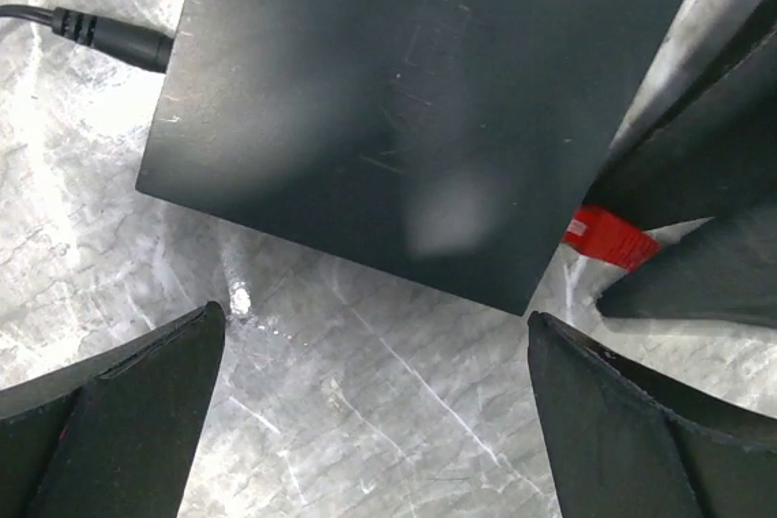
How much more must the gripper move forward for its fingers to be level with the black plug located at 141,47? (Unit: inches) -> 1.4 in
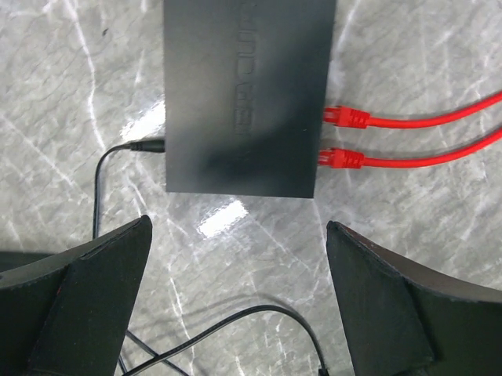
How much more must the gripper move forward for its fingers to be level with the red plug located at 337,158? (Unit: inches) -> 2.7 in
